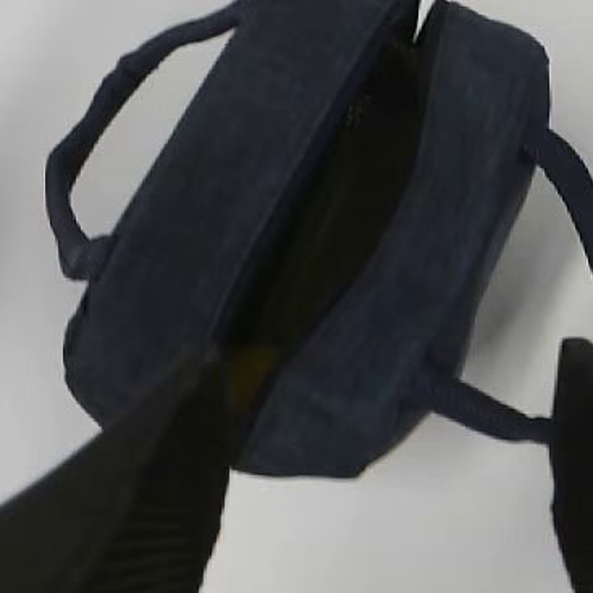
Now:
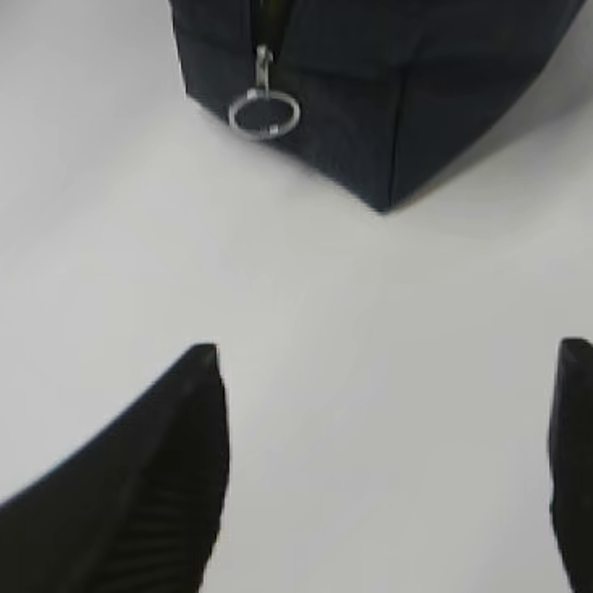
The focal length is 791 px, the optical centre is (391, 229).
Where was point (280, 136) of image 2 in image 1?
hidden
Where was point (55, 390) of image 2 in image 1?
out of view
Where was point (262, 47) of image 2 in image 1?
hidden
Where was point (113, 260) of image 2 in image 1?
hidden
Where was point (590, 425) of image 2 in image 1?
on the gripper
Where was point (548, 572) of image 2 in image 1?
out of view
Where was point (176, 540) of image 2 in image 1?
on the gripper
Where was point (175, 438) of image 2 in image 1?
on the gripper
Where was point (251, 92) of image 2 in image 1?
hidden
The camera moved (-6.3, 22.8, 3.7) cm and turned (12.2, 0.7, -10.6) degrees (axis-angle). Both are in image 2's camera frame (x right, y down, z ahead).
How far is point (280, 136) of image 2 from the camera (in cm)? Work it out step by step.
Same point in image 1: hidden, so can't triangulate
Depth by eye ≈ 37.8 cm
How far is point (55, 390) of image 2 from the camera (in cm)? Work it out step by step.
Same point in image 1: out of view, so can't triangulate
Depth by eye ≈ 34.7 cm
